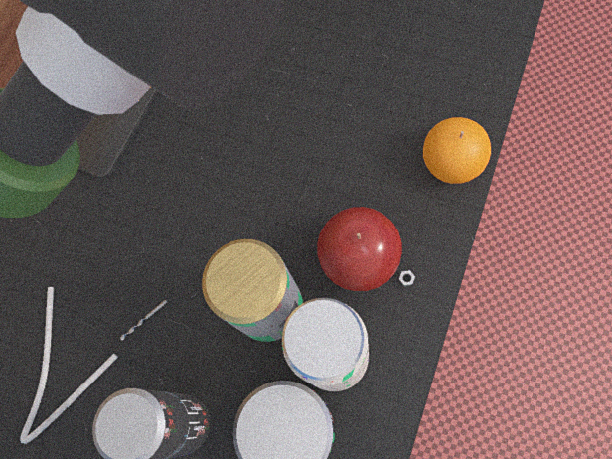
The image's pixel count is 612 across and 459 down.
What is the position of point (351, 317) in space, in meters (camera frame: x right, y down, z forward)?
(0.032, 0.062, 0.431)

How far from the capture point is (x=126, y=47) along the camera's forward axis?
0.27m

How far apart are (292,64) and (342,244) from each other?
23.7 cm

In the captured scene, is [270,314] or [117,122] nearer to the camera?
[270,314]

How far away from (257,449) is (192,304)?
6.02 inches

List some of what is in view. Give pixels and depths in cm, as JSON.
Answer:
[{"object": "can", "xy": [283, 432], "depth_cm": 51.1}, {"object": "jar", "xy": [326, 344], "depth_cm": 42.7}]

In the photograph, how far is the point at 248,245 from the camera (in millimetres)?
471

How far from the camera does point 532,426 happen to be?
1.15 meters

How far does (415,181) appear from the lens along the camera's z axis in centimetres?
60.1

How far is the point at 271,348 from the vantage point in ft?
1.86

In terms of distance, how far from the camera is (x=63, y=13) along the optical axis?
11.13 inches

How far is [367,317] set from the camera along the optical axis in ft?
1.86

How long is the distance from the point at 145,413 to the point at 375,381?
21.3 cm

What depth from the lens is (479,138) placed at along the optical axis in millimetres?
551

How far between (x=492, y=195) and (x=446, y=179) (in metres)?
0.76

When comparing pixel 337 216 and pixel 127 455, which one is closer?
pixel 127 455

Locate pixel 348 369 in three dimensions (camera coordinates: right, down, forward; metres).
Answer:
(0.029, 0.096, 0.421)
